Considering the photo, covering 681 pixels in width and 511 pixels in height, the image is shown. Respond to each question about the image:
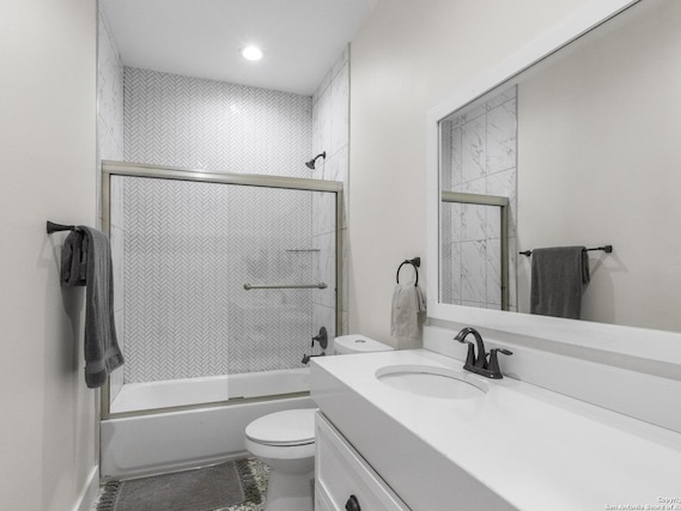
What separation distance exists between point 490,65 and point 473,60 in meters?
0.10

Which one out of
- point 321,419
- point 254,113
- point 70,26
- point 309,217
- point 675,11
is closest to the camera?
point 675,11

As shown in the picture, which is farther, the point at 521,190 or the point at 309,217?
the point at 309,217

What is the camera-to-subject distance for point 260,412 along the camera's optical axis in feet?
7.55

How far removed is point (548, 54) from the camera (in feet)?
3.52

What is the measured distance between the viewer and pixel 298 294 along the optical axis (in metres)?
2.56

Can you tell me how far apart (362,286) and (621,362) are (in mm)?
1460

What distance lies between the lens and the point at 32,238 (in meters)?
1.16

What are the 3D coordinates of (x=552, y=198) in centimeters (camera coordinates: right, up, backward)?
(59, 16, -108)

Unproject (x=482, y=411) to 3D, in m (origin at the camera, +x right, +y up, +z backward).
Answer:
(0.33, -0.36, -0.90)

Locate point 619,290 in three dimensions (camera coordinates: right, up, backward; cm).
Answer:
(65, -8, -91)

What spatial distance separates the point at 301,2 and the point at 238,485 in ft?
8.79

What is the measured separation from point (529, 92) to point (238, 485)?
2.21 meters

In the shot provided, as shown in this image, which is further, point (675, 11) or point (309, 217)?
point (309, 217)

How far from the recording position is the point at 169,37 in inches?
94.2

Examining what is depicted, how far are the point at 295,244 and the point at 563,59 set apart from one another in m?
1.83

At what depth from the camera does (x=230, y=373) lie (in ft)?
8.07

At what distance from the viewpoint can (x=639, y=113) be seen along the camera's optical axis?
2.86 ft

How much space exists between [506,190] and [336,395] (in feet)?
2.77

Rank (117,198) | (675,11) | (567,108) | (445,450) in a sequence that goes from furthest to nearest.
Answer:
(117,198)
(567,108)
(675,11)
(445,450)

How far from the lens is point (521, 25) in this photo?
3.85ft

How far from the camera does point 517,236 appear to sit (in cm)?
119

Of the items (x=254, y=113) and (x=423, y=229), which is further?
(x=254, y=113)
